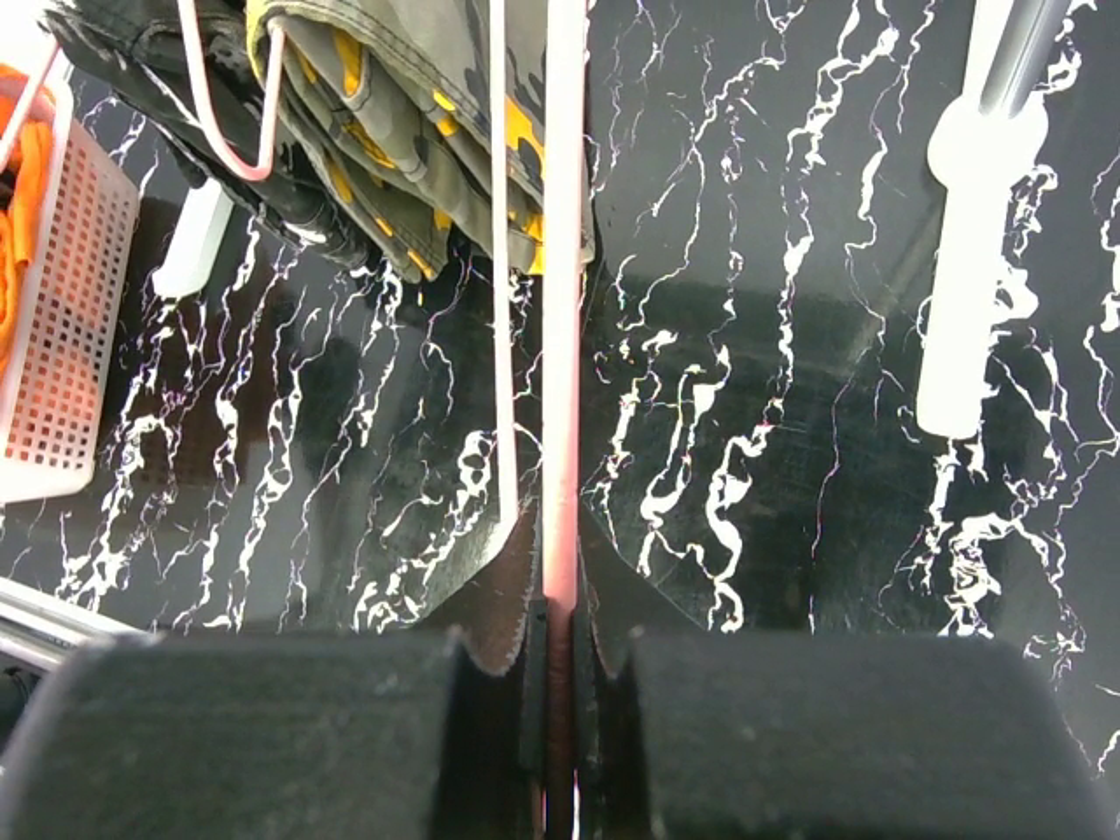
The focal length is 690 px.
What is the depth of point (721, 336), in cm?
44.3
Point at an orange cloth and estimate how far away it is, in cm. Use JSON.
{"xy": [28, 161], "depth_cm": 47.1}
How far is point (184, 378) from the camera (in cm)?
55.6
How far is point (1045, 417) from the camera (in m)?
0.382
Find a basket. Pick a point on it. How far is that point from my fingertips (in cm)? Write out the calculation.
Where the fingertips would meet: pixel (558, 517), depth ≈ 14.9 cm
Basket: pixel (53, 385), depth ≈ 49.4 cm
Forward = object depth − fingertip depth = 49.4 − 14.9 = 34.5 cm
Right of the fingertips ≈ -37.2 cm
Down from the fingertips ≈ -5.0 cm
Total distance = √(forward² + right² + down²) = √(34.5² + (-37.2)² + (-5.0)²) = 51.0 cm
